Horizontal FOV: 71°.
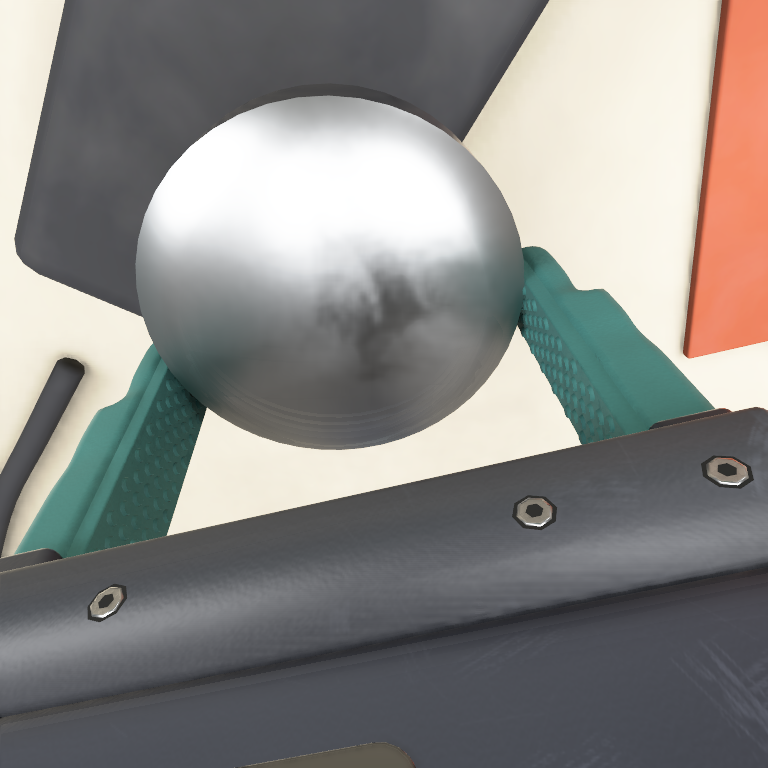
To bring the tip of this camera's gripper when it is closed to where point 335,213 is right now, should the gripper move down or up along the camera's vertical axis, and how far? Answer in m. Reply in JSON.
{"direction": "up", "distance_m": 0.018}

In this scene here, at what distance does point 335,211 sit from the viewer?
109 millimetres

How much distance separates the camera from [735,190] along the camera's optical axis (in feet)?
0.939

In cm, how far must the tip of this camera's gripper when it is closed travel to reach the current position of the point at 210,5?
10.4

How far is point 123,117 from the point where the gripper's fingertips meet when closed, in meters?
0.104

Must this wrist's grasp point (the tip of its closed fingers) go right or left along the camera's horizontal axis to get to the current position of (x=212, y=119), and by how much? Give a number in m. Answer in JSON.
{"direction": "left", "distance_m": 0.047}

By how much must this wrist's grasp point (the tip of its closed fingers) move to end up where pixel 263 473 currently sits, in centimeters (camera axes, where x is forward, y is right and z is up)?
(24.1, -7.8, -8.2)

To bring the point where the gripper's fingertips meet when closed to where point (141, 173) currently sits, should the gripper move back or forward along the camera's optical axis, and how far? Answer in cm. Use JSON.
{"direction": "forward", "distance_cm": 3.3}

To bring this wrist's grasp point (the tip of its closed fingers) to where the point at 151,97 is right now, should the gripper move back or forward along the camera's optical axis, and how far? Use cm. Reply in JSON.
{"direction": "forward", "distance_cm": 2.0}

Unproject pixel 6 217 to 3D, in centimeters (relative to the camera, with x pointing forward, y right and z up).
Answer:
(27.7, -19.3, 8.5)

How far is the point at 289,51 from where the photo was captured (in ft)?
0.548

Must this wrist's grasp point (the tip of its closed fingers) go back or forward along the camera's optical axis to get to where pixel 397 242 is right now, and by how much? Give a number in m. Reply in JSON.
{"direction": "back", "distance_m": 0.038}

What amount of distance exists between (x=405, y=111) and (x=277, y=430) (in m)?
0.082

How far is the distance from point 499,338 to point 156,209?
0.082 m

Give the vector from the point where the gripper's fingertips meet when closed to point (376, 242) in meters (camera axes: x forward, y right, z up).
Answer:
(-0.038, 0.008, 0.013)

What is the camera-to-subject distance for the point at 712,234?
30.0cm

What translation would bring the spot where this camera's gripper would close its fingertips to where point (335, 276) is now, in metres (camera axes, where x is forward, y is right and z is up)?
(-0.034, -0.001, 0.007)

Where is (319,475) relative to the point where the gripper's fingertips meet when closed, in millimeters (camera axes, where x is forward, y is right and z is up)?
(246, -38, -84)

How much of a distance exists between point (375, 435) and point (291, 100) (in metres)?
0.082

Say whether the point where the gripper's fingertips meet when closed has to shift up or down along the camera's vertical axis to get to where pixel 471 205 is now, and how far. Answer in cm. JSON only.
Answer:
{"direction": "up", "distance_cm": 2.0}
